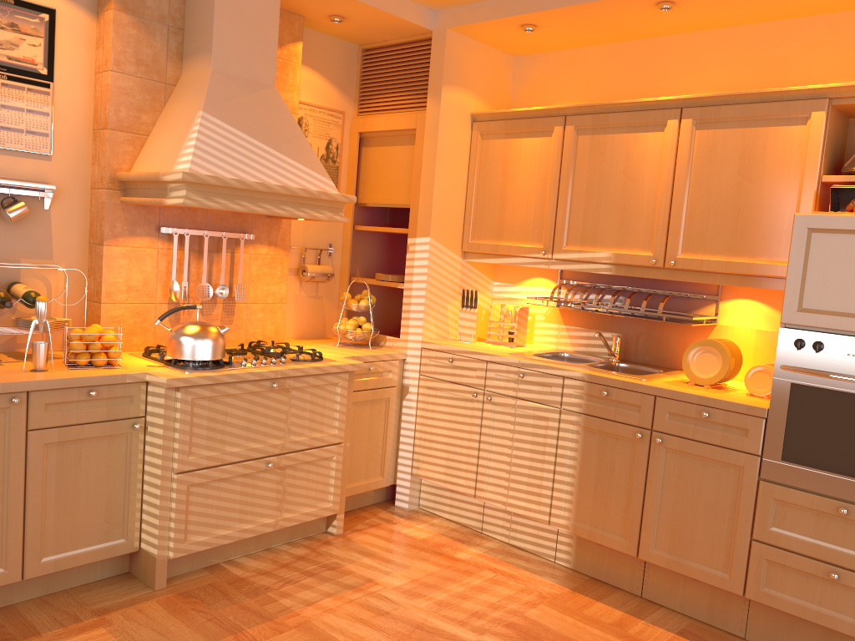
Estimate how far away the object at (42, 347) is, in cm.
279.4
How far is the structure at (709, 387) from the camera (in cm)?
325.9
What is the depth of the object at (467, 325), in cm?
412.9
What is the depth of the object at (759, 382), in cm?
305.9
